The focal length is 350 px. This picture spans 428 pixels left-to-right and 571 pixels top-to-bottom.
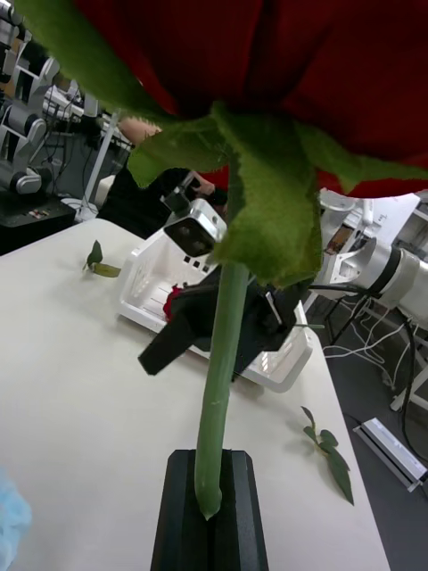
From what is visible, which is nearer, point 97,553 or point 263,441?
point 97,553

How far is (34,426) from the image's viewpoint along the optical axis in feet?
1.282

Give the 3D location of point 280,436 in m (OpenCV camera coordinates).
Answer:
(0.112, 0.248, 0.572)

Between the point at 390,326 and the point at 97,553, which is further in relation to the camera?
the point at 390,326

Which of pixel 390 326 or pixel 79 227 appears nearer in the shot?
pixel 79 227

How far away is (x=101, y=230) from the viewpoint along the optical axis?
0.942 meters

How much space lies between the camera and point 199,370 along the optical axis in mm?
620

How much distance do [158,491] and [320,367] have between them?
1.869 feet

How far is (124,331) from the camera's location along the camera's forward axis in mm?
617

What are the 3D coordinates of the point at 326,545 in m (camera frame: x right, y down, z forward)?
(0.145, 0.329, 0.437)

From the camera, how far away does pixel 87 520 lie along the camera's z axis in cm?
33.6

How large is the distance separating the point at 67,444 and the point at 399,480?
2128 mm

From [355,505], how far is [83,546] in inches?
15.77

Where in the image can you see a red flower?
(168, 306)

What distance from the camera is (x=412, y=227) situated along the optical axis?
5.087m

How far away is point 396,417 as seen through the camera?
252.7cm

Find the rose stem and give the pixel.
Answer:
(222, 374)

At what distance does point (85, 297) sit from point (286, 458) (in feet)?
1.448

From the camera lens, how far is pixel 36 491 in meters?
0.337
